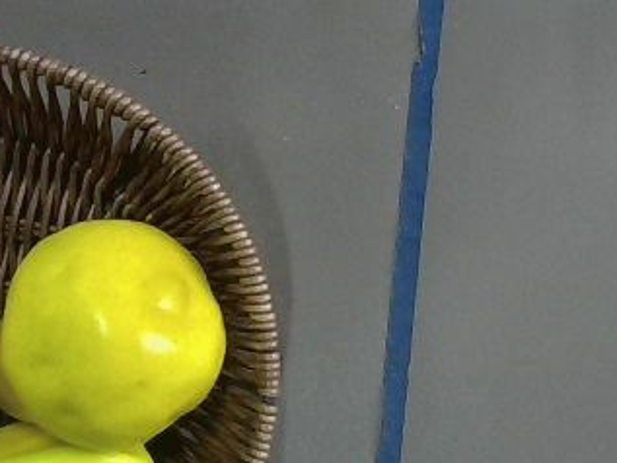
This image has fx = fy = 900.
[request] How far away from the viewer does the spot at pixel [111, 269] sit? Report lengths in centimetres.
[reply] Depth: 29.9 centimetres.
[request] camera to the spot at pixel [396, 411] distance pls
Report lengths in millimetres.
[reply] Somewhere near 367 millimetres.
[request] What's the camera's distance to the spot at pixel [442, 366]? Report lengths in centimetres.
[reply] 36.3 centimetres or so.
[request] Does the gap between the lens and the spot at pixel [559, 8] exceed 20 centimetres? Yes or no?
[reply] yes
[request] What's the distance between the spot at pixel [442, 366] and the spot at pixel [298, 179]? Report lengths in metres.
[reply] Around 0.095 metres.
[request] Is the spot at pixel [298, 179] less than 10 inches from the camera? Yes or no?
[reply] no
